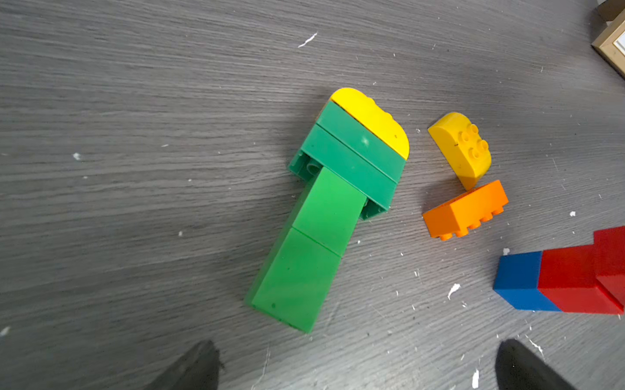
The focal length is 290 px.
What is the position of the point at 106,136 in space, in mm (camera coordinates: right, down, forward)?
(-102, -28, 164)

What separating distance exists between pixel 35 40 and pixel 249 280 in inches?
6.09

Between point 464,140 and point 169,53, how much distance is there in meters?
0.217

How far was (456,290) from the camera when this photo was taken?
21.1 cm

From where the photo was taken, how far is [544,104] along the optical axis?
0.331m

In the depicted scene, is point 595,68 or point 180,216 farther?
point 595,68

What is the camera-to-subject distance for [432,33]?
28.5cm

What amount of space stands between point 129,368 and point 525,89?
1.415 feet

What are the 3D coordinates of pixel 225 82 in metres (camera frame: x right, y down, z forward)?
(-0.053, -0.067, 0.194)

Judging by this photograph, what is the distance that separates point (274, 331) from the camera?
164 mm

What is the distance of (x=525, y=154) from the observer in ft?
0.946

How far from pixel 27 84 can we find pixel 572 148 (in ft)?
1.629

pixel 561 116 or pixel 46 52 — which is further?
pixel 561 116

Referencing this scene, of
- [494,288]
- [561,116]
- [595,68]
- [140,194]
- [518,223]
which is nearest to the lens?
[140,194]

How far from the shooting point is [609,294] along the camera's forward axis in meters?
0.156

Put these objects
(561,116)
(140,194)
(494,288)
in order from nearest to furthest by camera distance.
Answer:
1. (140,194)
2. (494,288)
3. (561,116)

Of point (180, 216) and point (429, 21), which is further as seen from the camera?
point (429, 21)

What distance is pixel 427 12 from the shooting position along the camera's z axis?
11.49 inches

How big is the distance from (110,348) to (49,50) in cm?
14.1

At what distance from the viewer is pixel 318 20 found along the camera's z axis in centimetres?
23.5

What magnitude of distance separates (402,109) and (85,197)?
21.5 cm

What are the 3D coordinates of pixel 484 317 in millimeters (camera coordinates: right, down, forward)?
(136, 91, 213)

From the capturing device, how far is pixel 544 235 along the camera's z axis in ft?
0.868
